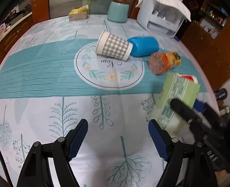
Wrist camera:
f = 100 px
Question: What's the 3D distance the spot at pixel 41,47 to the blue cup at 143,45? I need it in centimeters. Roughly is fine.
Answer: approximately 35 cm

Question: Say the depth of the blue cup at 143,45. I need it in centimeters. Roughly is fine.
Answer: approximately 25 cm

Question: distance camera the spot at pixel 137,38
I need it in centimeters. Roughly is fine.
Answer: approximately 25 cm

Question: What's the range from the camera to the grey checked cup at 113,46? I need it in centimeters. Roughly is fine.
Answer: approximately 21 cm

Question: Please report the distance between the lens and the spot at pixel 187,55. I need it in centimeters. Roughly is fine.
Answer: approximately 43 cm

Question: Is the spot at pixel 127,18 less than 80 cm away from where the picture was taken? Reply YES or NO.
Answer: YES

